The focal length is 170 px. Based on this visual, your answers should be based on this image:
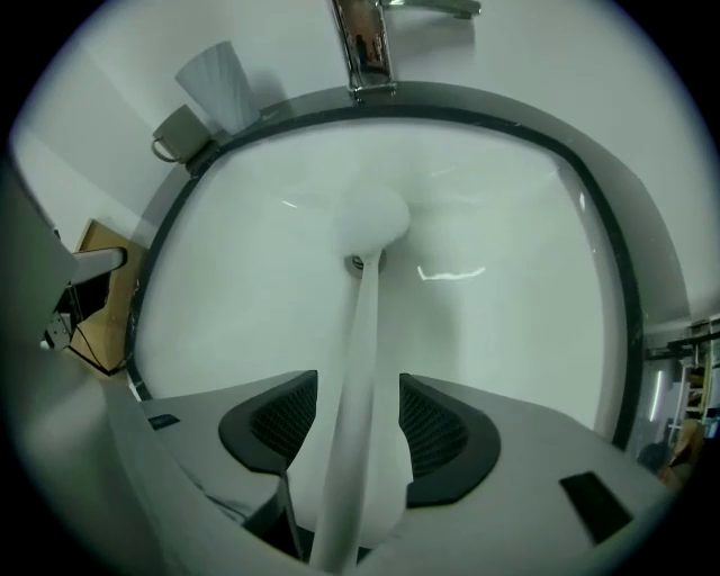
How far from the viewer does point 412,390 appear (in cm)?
8.4

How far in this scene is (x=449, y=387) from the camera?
7.8 centimetres
